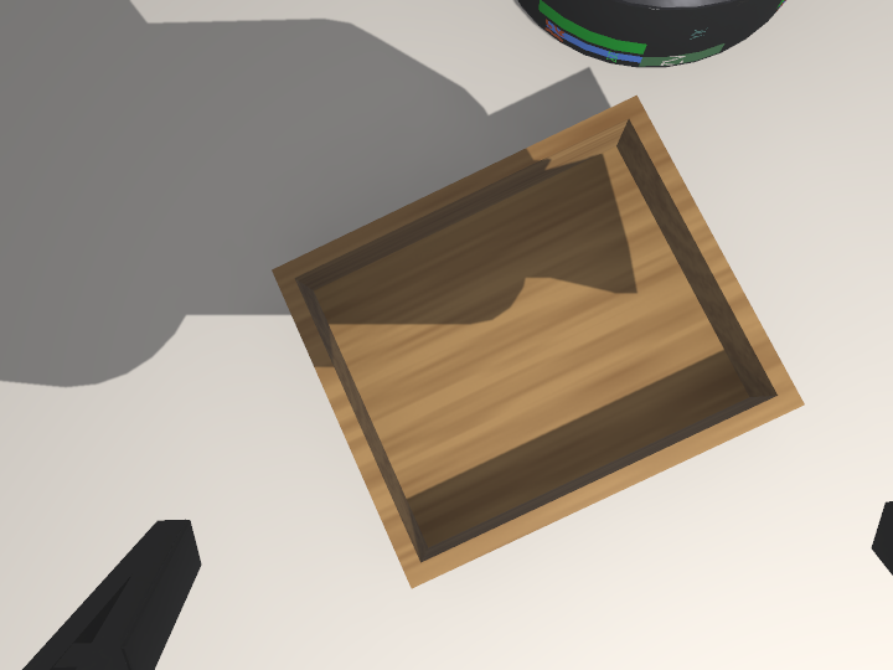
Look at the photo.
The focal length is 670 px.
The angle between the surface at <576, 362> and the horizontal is 0 deg.
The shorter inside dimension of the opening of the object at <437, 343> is 7.3cm.
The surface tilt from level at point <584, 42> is 90 deg.
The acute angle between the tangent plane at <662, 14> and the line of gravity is 1 deg.
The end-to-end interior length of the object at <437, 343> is 8.8cm.
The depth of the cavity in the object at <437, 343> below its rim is 1.7cm.
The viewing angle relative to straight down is 8 deg.
